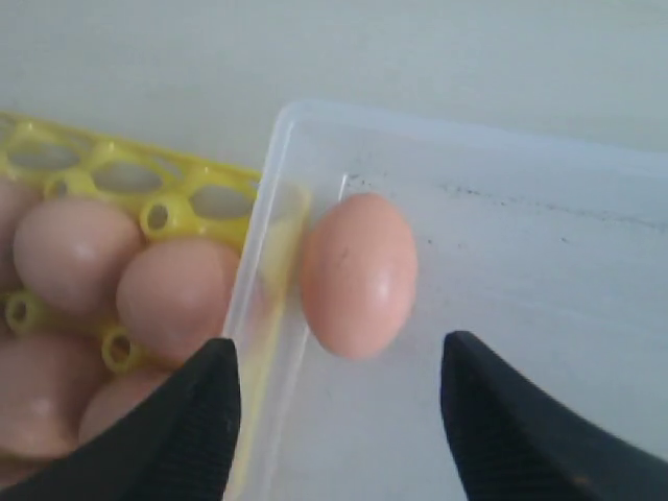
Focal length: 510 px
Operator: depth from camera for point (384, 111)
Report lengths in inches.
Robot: 8.6
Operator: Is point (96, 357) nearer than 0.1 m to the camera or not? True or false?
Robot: False.
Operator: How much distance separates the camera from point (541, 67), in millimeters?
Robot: 204
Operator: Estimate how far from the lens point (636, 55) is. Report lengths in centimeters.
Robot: 19.5
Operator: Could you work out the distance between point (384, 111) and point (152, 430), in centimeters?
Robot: 17.0
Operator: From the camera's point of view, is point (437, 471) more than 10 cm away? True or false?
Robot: True.
